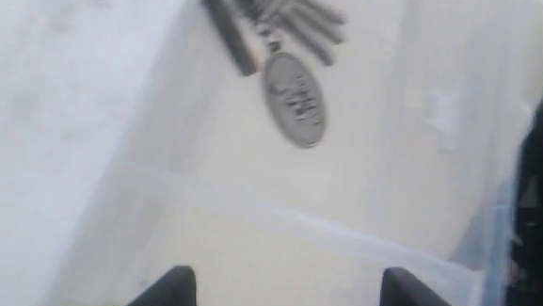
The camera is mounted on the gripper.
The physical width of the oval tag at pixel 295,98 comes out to 4.5 centimeters.
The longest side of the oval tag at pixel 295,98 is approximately 7.6 centimeters.
